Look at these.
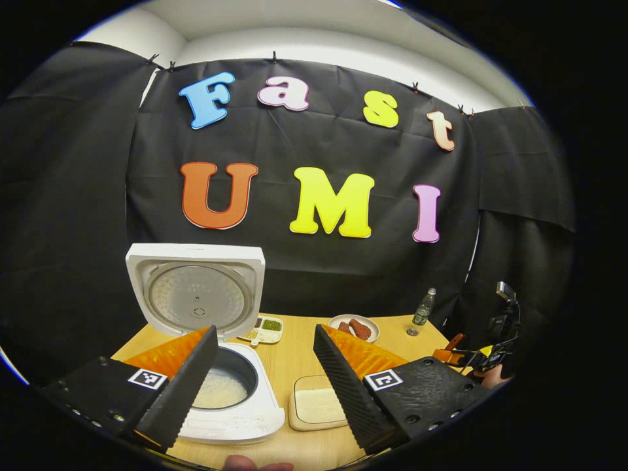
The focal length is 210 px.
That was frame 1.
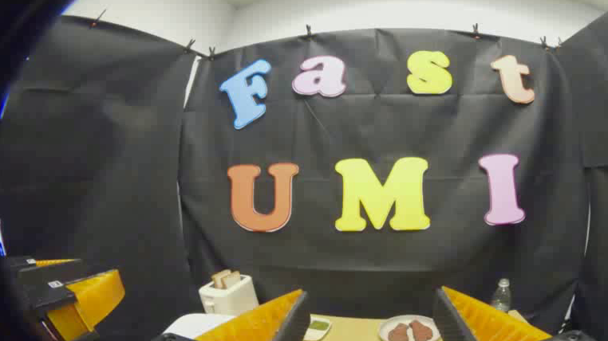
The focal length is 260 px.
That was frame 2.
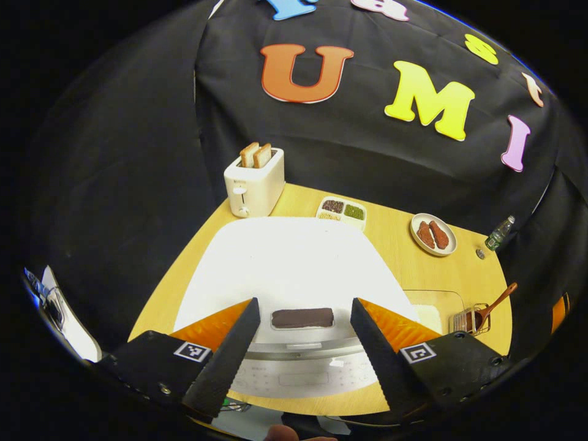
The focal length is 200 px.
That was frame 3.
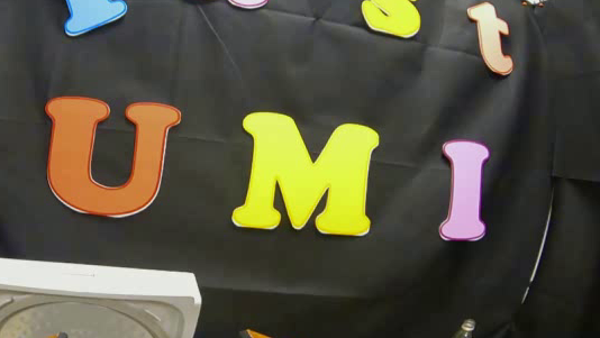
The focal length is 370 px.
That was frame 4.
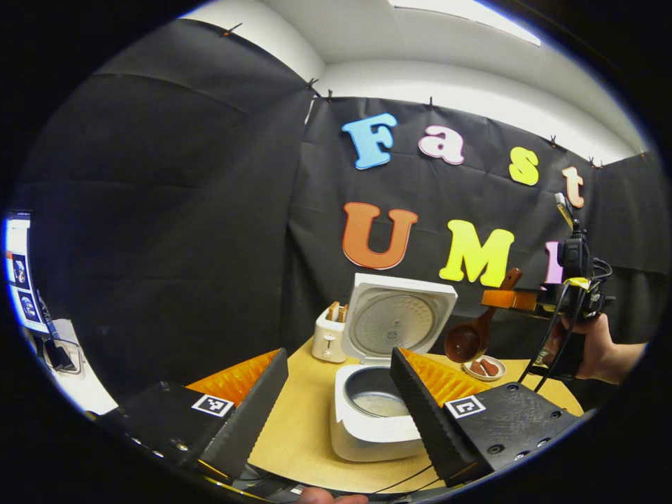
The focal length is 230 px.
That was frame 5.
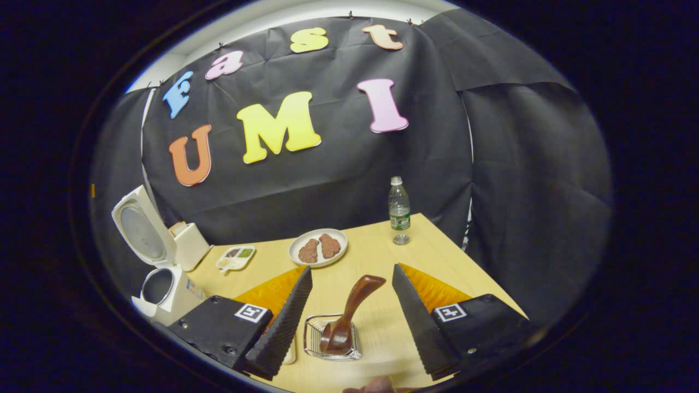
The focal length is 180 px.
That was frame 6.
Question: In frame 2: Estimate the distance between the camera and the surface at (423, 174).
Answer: around 91.0 cm

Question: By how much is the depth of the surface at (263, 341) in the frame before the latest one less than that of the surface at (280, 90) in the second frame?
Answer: 26.9 cm

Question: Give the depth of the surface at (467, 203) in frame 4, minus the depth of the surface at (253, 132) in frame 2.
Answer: -23.2 cm

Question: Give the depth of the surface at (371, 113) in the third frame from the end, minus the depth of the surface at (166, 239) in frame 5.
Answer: 32.0 cm

